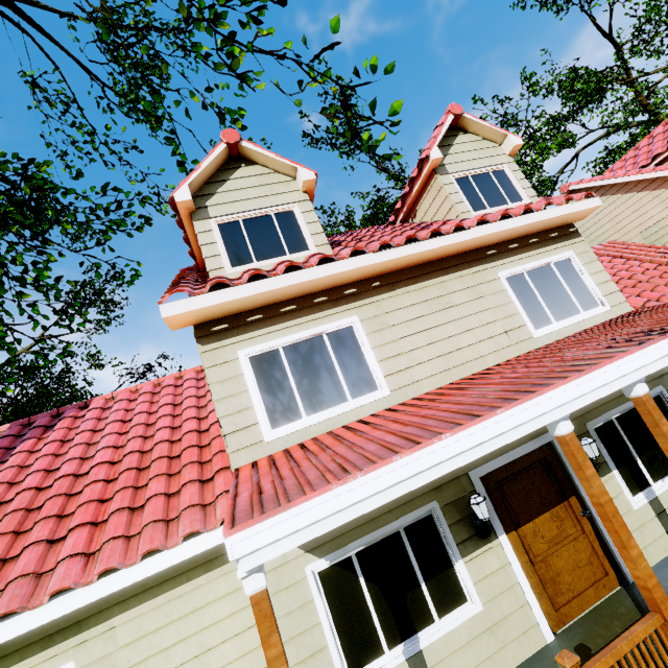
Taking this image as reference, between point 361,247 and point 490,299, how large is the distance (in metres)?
2.67

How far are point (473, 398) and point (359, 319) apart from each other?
221 cm

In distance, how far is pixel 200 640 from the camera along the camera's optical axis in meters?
4.50

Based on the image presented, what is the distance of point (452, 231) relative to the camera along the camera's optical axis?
19.5 feet

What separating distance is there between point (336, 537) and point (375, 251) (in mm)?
4242

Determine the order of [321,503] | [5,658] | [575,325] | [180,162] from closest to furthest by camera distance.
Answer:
[321,503], [5,658], [575,325], [180,162]

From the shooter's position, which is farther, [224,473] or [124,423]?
[124,423]

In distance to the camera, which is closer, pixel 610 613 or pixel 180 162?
pixel 610 613

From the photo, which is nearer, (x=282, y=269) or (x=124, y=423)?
(x=282, y=269)

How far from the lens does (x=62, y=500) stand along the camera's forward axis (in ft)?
17.2

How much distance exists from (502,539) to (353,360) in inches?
130

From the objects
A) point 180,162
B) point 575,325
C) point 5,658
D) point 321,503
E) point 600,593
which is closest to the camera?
point 321,503

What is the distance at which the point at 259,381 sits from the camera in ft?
16.4

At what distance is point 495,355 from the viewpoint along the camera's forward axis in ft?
19.0

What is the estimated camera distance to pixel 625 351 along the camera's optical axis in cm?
388

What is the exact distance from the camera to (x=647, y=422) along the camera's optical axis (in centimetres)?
381

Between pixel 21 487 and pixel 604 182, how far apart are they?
18656 mm

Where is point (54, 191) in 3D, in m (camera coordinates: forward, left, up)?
(9.96, 8.33, 4.25)

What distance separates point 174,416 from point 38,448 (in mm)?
2634

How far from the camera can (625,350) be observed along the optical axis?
389 cm

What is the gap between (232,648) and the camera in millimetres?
4520

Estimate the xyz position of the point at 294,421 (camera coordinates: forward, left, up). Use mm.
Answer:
(4875, 571, -1272)

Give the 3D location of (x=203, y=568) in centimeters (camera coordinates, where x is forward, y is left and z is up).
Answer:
(477, 187, -335)
